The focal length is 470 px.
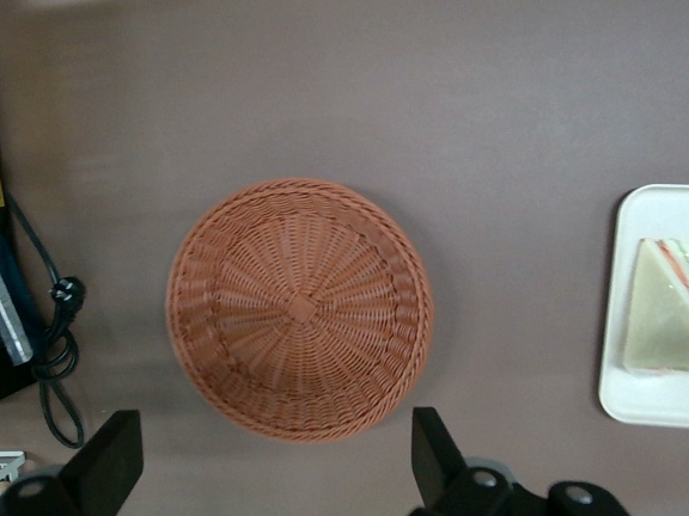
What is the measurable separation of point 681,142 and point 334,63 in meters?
0.38

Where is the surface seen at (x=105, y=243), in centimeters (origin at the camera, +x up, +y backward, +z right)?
(1.9, -57.0, -29.8)

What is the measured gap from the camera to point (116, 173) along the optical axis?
558 millimetres

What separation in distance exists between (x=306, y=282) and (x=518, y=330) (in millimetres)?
248

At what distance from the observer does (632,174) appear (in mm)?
500

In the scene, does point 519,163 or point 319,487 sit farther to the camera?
point 319,487

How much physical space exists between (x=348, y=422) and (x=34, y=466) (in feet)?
1.50

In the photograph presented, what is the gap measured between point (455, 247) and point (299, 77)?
26.1 cm

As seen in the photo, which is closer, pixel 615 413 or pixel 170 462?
pixel 615 413

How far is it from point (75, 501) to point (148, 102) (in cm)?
52.7

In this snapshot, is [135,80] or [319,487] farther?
[319,487]

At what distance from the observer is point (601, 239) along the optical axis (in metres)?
0.51

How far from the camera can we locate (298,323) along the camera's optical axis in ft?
1.78

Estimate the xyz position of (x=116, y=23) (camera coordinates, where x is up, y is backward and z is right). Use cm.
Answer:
(27.5, -53.6, -26.7)

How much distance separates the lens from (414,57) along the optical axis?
1.665ft

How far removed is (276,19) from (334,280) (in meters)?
0.30

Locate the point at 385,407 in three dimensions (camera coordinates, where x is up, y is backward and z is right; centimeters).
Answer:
(-16.2, -49.9, 4.4)

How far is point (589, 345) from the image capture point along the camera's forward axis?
527mm

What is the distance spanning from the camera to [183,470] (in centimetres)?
59.8

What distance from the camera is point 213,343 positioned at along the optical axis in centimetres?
54.7

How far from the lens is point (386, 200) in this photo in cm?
52.8
